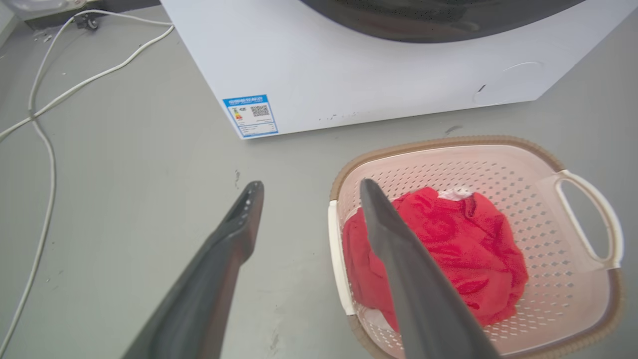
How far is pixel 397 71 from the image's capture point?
1.240 ft

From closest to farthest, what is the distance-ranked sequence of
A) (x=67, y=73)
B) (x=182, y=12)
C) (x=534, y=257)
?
(x=182, y=12) → (x=534, y=257) → (x=67, y=73)

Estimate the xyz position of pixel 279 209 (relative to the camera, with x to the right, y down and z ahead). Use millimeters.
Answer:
(-73, 72, 465)

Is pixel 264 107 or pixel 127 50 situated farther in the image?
pixel 127 50

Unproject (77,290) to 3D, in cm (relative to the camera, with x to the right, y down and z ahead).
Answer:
(-44.0, 21.8, 42.1)

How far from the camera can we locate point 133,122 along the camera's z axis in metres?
0.582

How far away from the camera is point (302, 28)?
29.2 centimetres

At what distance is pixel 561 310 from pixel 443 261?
13.7cm

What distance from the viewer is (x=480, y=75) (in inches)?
16.18

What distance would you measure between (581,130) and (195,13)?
73.4 cm

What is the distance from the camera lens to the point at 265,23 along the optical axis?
0.917ft

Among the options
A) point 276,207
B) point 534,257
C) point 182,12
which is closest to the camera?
point 182,12

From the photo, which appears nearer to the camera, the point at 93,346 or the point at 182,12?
the point at 182,12

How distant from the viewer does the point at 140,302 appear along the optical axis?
408 millimetres

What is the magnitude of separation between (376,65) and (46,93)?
911 mm

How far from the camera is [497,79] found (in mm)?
425

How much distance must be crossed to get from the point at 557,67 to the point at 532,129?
13.2cm

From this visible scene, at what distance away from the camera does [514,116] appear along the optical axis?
517 millimetres

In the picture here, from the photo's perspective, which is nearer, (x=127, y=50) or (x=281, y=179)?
(x=281, y=179)

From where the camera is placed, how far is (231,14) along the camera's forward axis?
26.5 centimetres

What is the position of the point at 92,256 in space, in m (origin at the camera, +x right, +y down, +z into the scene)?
(-0.429, 0.162, 0.448)

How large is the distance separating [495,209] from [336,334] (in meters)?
0.323

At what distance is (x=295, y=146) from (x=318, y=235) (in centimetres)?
19.2
